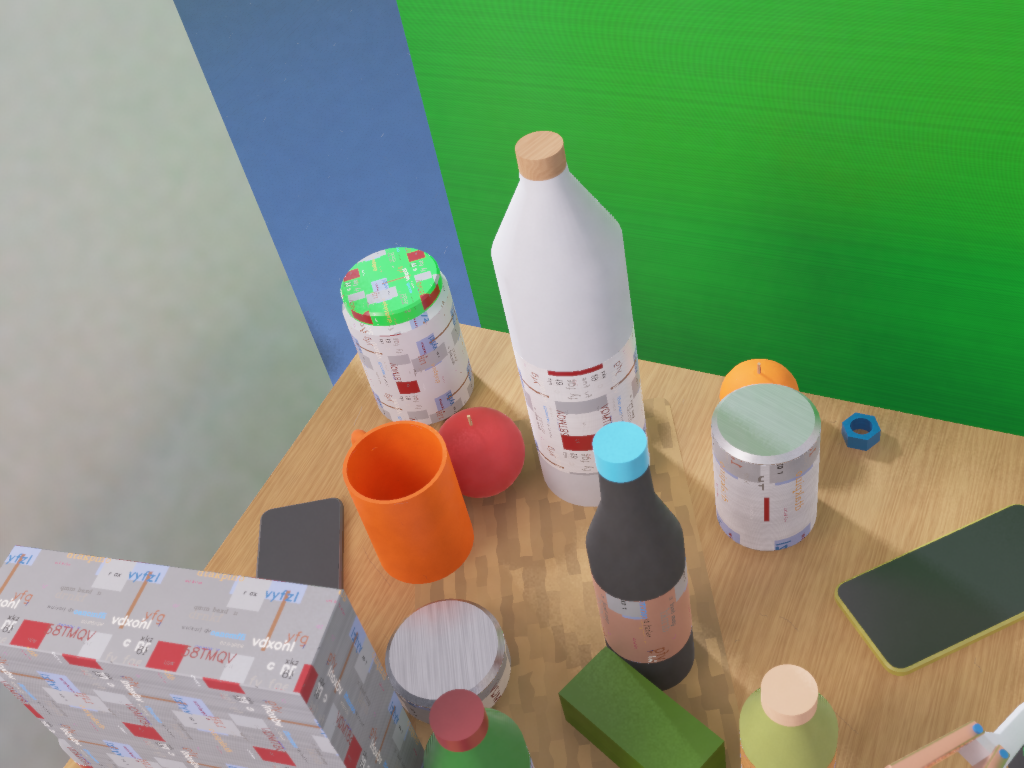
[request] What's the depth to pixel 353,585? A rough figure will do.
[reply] Its depth is about 86 cm.
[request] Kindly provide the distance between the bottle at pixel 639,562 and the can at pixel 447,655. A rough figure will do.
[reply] Roughly 18 cm in a straight line.
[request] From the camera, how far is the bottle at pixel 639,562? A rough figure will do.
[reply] It's roughly 66 cm from the lens.
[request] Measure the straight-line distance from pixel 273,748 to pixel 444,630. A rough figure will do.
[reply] I'd say 23 cm.
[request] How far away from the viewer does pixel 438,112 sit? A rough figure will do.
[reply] Roughly 109 cm.
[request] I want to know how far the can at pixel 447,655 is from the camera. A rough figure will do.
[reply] The camera is 77 cm from the can at pixel 447,655.
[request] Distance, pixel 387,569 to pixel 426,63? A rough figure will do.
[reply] Roughly 48 cm.
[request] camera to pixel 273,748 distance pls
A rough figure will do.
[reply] 57 cm, roughly.
